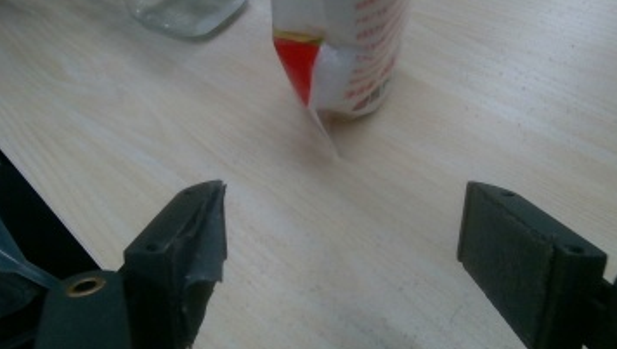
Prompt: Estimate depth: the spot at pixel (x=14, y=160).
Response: 207 millimetres, roughly.

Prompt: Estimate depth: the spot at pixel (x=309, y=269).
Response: 153 millimetres, roughly.

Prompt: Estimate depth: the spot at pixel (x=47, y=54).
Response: 274 millimetres, roughly.

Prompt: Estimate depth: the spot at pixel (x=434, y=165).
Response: 184 millimetres, roughly.

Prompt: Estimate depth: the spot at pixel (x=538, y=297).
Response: 71 millimetres, roughly.

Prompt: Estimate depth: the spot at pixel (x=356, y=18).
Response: 137 millimetres, roughly.

